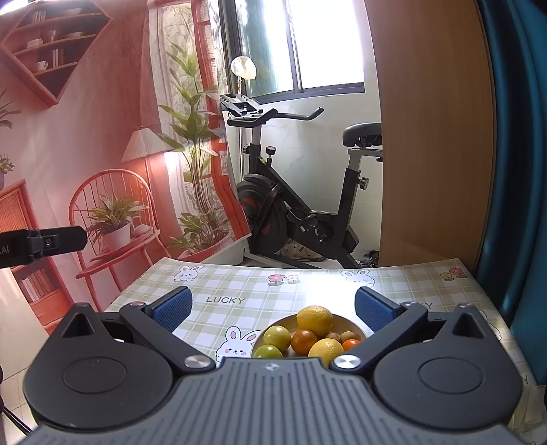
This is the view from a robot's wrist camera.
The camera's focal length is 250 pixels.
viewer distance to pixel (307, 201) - 157 centimeters
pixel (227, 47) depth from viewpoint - 155 centimeters
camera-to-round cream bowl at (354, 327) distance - 40 centimeters
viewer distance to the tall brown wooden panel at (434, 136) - 50 centimeters
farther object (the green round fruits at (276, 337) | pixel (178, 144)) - pixel (178, 144)
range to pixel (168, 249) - 113 centimeters
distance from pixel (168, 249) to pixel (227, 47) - 152 centimeters
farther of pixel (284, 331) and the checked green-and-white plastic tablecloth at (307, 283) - the checked green-and-white plastic tablecloth at (307, 283)
